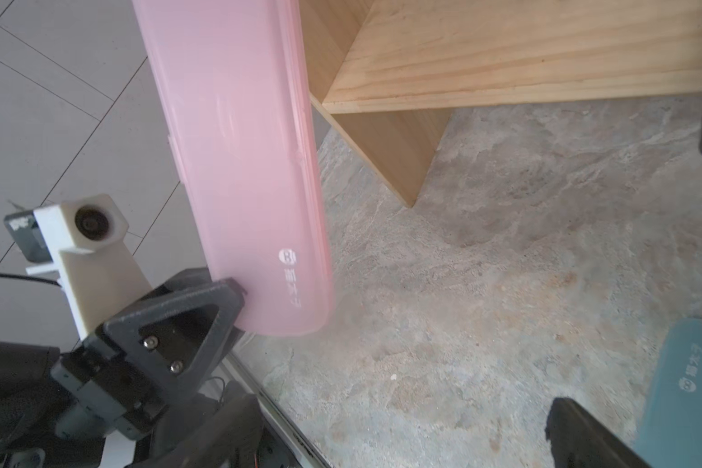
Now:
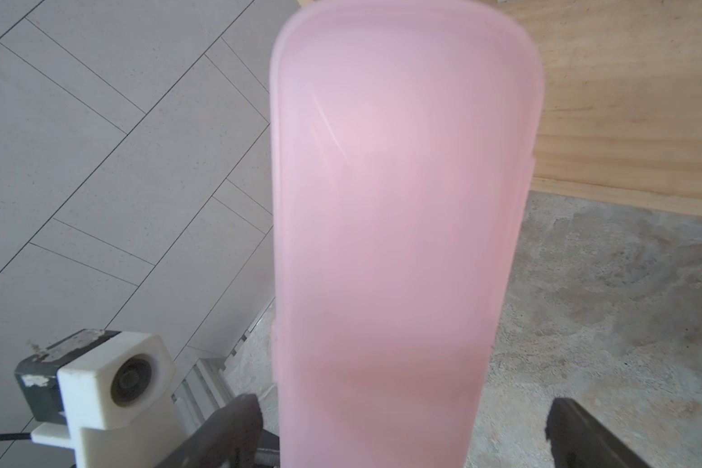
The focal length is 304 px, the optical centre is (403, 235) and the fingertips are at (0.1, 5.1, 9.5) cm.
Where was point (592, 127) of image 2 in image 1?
[439, 52]
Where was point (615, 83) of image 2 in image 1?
[459, 16]
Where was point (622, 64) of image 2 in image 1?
[466, 0]
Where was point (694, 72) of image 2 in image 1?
out of view
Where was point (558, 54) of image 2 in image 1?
[427, 0]
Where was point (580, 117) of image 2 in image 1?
[434, 46]
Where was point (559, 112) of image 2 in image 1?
[422, 45]
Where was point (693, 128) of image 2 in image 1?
[498, 41]
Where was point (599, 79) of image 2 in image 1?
[450, 14]
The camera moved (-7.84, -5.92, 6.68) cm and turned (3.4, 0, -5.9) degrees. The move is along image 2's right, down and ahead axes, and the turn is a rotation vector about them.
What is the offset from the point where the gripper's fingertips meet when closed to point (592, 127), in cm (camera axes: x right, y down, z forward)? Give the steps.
Same point in image 1: (439, 52)
Lens distortion: small
Corrected for the turn = (439, 52) rotated by (-3.4, 0, 5.9) degrees = (455, 80)
Parallax in x = 455 - 592 = -137 px
Pixels from centre = 455 - 403 = 52 px
Depth = (focal length * move right - pixels from centre * move ahead) / parallax = (304 * (-7.84) - 52 * 6.68) / (-137) = (-2383.36 - 347.36) / (-137) = -2730.72 / (-137) = 19.9 cm
Right of the camera: about 12.4 cm
Down from the camera: about -6.6 cm
Offset = (right, down, depth) - fingertips = (12.4, -6.6, 19.9) - (0.1, 5.1, 9.5) = (12.3, -11.7, 10.4) cm
Is that point where the fingertips would close? no
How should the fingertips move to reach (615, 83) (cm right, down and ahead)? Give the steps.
Same point in image 1: (459, 16)
Lens distortion: small
Corrected for the turn = (459, 16) rotated by (-3.4, 0, 5.9) degrees = (477, 49)
Parallax in x = 477 - 615 = -138 px
Pixels from centre = 477 - 403 = 74 px
Depth = (focal length * move right - pixels from centre * move ahead) / parallax = (304 * (-7.84) - 74 * 6.68) / (-138) = (-2383.36 - 494.32) / (-138) = -2877.68 / (-138) = 20.9 cm
Right of the camera: about 14.7 cm
Down from the camera: about -9.7 cm
Offset = (right, down, depth) - fingertips = (14.7, -9.7, 20.9) - (0.1, 5.1, 9.5) = (14.6, -14.8, 11.4) cm
Is that point where the fingertips would close? no
